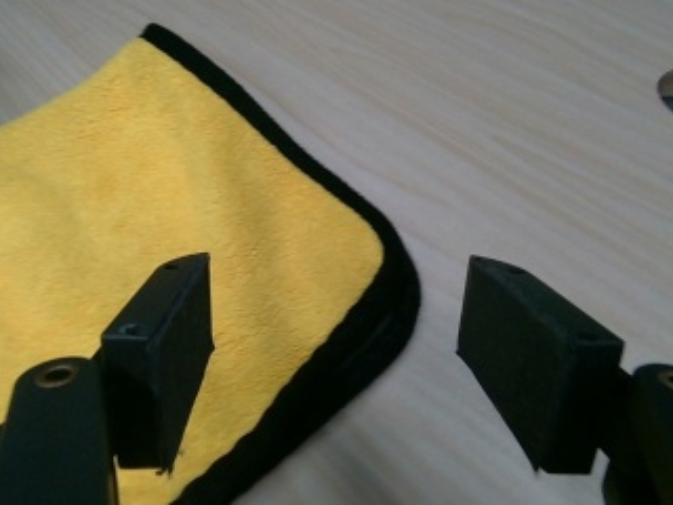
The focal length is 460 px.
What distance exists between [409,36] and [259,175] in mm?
136

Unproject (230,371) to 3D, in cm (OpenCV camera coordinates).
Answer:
(-3.6, 4.0, 15.1)

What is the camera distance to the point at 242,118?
0.196 meters

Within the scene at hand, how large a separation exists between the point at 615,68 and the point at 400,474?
0.231 meters

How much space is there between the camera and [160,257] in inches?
6.71

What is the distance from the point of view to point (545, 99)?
23.6cm

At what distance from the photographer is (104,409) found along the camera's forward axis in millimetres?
57

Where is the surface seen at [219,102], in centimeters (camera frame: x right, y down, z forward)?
(-5.1, -6.5, 19.4)

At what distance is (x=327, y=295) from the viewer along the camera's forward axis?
0.560 ft

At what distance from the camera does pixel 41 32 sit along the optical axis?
26.1 centimetres

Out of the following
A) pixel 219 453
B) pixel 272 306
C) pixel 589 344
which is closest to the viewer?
pixel 589 344

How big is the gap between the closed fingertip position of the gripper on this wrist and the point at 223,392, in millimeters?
62

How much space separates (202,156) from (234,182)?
0.72 inches

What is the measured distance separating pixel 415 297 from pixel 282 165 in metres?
0.078

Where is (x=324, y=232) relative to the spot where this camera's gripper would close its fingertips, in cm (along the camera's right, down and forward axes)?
(-0.3, -1.7, 7.0)

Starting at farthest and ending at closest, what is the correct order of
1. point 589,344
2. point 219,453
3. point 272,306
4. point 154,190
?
point 154,190, point 272,306, point 219,453, point 589,344

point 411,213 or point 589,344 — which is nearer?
point 589,344

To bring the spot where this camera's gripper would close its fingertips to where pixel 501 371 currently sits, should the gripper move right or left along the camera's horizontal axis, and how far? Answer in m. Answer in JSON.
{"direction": "right", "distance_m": 0.033}

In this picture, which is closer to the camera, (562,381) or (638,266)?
(562,381)

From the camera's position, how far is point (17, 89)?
23.3cm

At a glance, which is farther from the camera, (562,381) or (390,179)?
(390,179)

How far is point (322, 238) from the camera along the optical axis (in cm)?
18.2

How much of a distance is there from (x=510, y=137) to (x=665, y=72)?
0.322 feet

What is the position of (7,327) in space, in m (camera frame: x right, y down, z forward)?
(-0.120, 0.027, 0.154)

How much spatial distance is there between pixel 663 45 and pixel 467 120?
125 millimetres

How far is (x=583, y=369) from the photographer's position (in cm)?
7.1

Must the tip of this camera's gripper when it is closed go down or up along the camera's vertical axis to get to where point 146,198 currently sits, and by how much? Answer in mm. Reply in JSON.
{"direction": "up", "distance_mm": 31}
